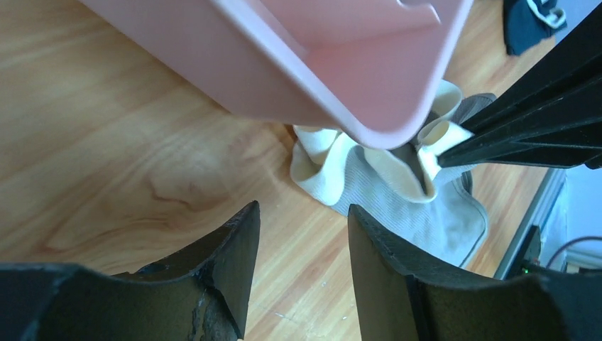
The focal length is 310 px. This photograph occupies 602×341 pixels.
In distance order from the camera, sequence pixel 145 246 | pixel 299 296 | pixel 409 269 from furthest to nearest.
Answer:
pixel 299 296
pixel 145 246
pixel 409 269

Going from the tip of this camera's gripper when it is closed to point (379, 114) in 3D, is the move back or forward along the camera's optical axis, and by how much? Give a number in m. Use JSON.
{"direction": "back", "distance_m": 0.043}

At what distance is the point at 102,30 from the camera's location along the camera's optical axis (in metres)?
0.113

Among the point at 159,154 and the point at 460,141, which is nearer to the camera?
the point at 159,154

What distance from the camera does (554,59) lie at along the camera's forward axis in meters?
0.144

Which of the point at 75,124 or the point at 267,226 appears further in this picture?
the point at 267,226

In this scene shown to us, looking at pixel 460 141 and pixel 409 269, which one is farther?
pixel 460 141

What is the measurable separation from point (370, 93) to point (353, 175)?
0.086m

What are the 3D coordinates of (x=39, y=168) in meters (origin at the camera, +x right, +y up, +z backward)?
(-0.094, 0.002, -0.107)

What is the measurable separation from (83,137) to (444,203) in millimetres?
258

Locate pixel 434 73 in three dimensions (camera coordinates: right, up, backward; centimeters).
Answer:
(4.5, 3.5, -10.7)

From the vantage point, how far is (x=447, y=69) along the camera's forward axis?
0.911ft

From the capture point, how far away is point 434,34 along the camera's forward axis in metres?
0.114

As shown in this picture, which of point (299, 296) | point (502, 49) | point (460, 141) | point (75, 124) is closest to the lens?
point (75, 124)

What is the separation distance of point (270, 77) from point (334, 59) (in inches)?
3.25

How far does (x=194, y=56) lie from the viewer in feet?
0.316

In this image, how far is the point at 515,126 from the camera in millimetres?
154

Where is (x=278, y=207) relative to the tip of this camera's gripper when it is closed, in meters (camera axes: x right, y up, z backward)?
(-0.014, -0.002, -0.026)

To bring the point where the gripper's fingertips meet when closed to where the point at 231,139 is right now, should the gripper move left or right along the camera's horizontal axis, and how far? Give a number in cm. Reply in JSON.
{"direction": "left", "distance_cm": 3.6}

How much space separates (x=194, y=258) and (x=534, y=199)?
24.10 inches

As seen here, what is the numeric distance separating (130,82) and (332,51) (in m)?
0.093

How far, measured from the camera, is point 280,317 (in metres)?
0.186

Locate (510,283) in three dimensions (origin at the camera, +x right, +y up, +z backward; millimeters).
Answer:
(25, -14, -38)

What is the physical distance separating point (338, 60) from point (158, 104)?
0.084 meters

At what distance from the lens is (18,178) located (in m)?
0.104

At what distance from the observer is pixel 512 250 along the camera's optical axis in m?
0.467

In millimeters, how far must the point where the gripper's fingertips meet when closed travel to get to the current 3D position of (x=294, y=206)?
34
